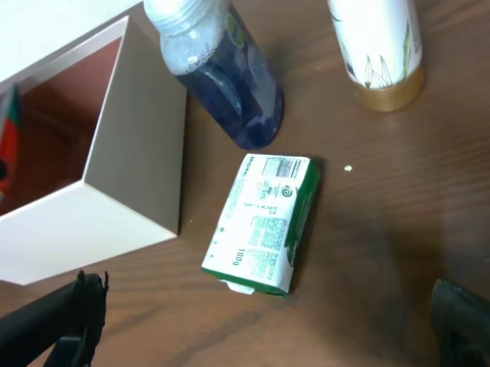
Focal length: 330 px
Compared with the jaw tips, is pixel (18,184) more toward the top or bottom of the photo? top
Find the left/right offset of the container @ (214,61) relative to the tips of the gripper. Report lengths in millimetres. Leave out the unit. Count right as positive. -34
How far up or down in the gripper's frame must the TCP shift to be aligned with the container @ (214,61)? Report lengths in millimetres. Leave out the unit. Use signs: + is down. -53
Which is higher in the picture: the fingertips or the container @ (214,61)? the container @ (214,61)
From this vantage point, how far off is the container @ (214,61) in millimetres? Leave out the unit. 216
